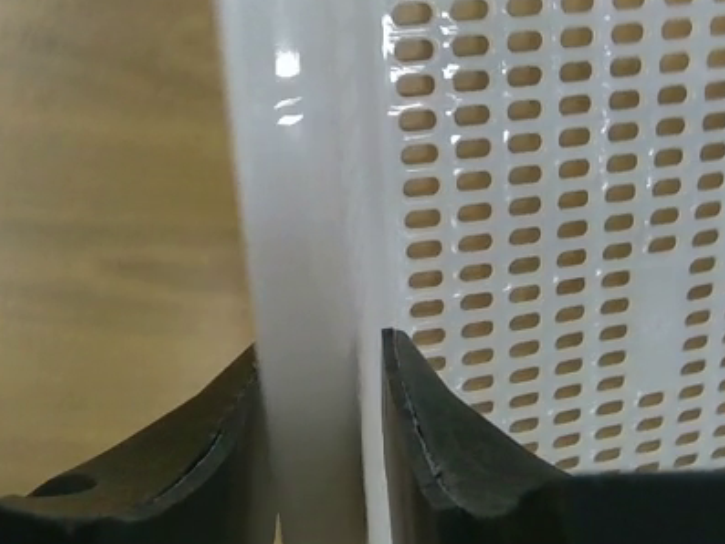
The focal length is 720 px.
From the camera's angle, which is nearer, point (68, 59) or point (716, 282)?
point (68, 59)

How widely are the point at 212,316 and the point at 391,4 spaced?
10.2 cm

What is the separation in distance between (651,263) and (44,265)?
0.588 ft

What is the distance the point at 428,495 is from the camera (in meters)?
0.069

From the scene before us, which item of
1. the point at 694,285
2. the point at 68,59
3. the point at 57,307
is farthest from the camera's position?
the point at 694,285

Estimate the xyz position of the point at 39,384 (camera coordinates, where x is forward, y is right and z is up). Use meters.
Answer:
(0.209, -0.094, -0.033)

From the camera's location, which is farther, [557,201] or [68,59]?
[557,201]

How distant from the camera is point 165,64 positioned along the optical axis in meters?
0.188

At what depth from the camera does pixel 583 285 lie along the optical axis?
0.223m

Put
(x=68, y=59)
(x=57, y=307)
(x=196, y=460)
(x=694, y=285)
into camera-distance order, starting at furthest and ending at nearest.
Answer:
(x=694, y=285) > (x=57, y=307) > (x=68, y=59) > (x=196, y=460)

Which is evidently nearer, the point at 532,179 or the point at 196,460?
the point at 196,460

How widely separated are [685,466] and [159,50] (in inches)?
8.64

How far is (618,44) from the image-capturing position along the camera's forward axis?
7.75 inches

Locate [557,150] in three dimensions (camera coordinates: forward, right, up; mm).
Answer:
(206, 56, 35)

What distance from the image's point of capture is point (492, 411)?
0.755ft

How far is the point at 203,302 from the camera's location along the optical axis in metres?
0.213

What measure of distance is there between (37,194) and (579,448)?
0.607 feet

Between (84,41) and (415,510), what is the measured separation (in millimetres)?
156

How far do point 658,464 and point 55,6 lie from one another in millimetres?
236

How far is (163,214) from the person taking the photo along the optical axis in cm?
20.1

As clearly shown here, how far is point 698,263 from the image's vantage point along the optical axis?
22.8cm

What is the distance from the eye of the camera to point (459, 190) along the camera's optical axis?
0.664 ft

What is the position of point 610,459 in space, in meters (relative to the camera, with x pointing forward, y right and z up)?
(0.246, 0.084, -0.064)
